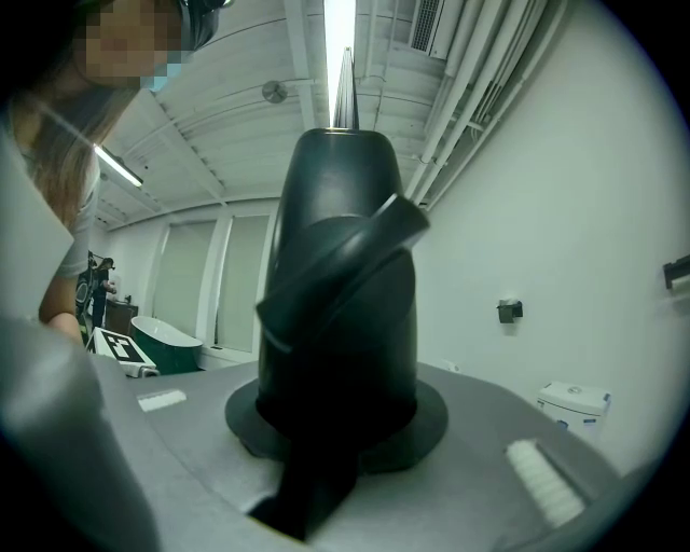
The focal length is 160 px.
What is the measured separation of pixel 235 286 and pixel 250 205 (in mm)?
1274

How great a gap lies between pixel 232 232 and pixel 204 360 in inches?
75.19

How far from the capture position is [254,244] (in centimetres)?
218.6

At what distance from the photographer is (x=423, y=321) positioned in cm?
198.2

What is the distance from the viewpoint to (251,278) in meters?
2.067

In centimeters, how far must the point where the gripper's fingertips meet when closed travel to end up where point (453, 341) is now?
182.9

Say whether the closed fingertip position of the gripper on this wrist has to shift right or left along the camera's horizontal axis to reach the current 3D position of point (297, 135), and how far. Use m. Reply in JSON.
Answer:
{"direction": "left", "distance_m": 0.496}

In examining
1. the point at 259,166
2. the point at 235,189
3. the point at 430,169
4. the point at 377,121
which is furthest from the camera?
the point at 235,189

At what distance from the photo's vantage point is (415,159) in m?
1.368

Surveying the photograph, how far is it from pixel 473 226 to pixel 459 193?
0.448m

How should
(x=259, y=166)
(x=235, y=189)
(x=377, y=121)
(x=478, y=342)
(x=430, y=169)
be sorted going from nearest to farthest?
(x=478, y=342) < (x=377, y=121) < (x=430, y=169) < (x=259, y=166) < (x=235, y=189)

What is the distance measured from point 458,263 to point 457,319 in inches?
22.44

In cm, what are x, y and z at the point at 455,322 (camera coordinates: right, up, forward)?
(112.8, -52.6, 140.9)

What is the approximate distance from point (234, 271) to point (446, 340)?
2.858 m

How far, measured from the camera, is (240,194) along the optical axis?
206.1cm

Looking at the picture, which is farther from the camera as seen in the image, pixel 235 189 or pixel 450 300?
pixel 235 189

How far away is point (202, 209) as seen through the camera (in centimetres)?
220.8

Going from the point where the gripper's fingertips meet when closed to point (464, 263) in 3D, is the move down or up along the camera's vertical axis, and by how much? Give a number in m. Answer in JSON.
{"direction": "up", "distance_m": 0.126}

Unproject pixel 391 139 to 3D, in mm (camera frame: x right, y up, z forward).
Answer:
(518, 1423, 1431)

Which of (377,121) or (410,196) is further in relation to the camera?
(410,196)

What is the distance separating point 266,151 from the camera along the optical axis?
1554mm

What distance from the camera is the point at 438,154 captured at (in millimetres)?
1269

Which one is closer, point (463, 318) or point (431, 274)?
point (463, 318)

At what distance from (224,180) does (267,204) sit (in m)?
0.764

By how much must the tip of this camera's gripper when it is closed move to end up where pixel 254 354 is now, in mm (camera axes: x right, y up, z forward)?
(-1084, -967, 1605)

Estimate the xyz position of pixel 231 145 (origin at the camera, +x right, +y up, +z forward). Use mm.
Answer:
(-1312, 1468, 1367)

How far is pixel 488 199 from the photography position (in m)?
1.041
